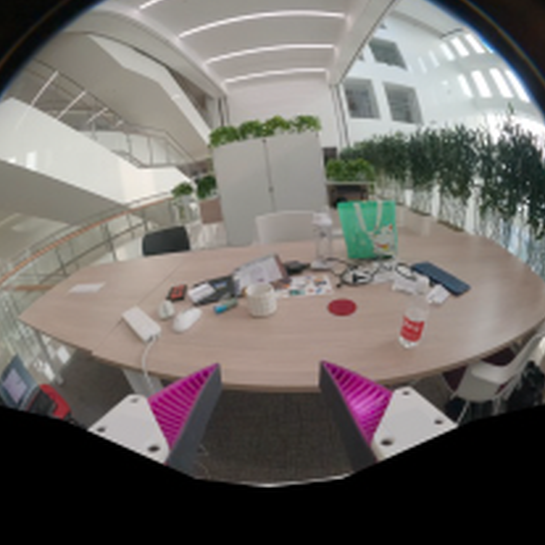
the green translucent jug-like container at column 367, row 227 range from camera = 91 cm
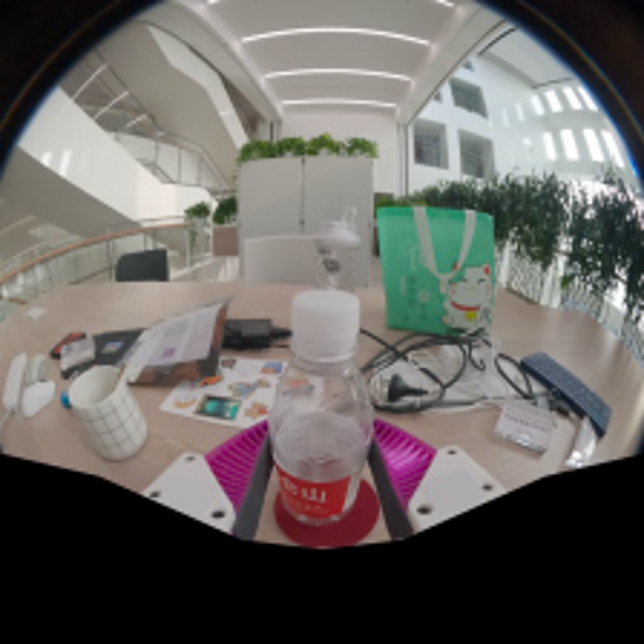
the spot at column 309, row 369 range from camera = 10 cm
